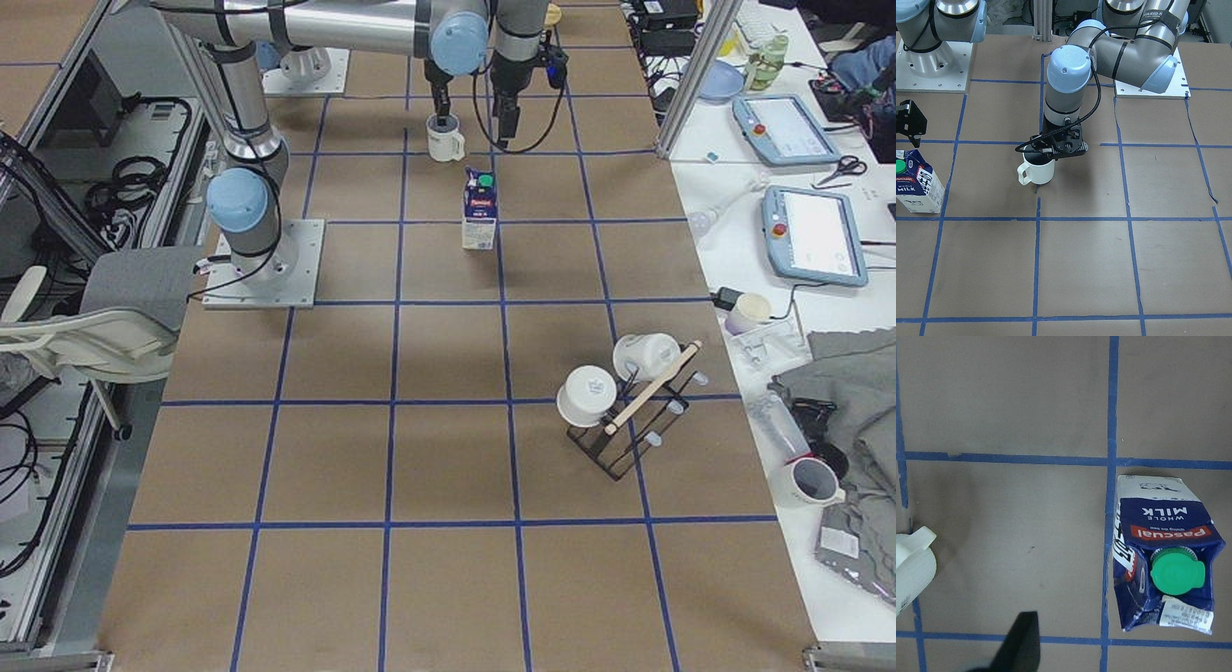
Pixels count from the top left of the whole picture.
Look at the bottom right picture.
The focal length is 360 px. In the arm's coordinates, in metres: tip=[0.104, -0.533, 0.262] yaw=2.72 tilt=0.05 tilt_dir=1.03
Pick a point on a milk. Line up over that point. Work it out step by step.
Milk: pixel (1166, 558)
Going straight down, the gripper lands at: (1137, 556)
Gap right in the picture ≈ 0.020 m
Gap up in the picture ≈ 0.000 m
Picture right, in the arm's axes = (cos(yaw), sin(yaw)) = (cos(2.72), sin(2.72)) = (-0.912, 0.409)
Picture up, in the arm's axes = (-sin(yaw), cos(yaw)) = (-0.409, -0.912)
Move = gap right × picture right + gap up × picture up = 0.020 × (-0.912, 0.409) + 0.000 × (-0.409, -0.912) = (-0.018, 0.008) m
Goal = tip + move = (0.104, -0.533) + (-0.018, 0.008) = (0.086, -0.525) m
Distance to move = √((-0.018)² + 0.008²) = 0.01970 m
Already lined up (within 0.02 m)? 0.01970 < 0.02, so yes
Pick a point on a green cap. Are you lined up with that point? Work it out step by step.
Green cap: pixel (1177, 574)
Going straight down, the gripper lands at: (1137, 556)
Gap right in the picture ≈ 0.027 m
Gap up in the picture ≈ -0.011 m
Picture right, in the arm's axes = (cos(yaw), sin(yaw)) = (cos(2.72), sin(2.72)) = (-0.912, 0.409)
Picture up, in the arm's axes = (-sin(yaw), cos(yaw)) = (-0.409, -0.912)
Move = gap right × picture right + gap up × picture up = 0.027 × (-0.912, 0.409) + (-0.011) × (-0.409, -0.912) = (-0.020, 0.021) m
Goal = tip + move = (0.104, -0.533) + (-0.020, 0.021) = (0.084, -0.512) m
Distance to move = √((-0.020)² + 0.021²) = 0.029 m
Lined up (within 0.02 m)? 0.029 ≥ 0.02, so no
